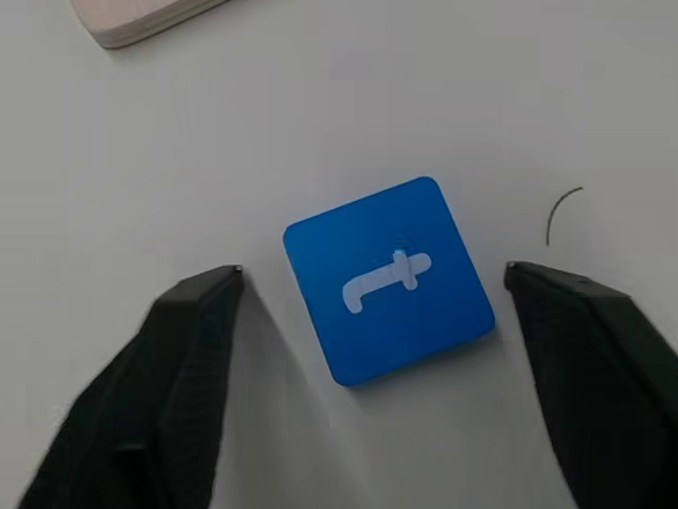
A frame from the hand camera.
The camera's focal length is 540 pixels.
camera-to-point at (361,80) distance	118mm
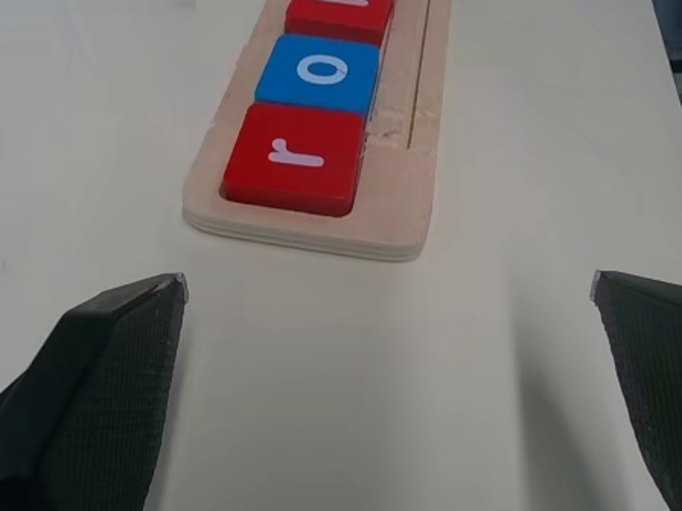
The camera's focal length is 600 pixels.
camera-to-point at (311,98) distance	171mm
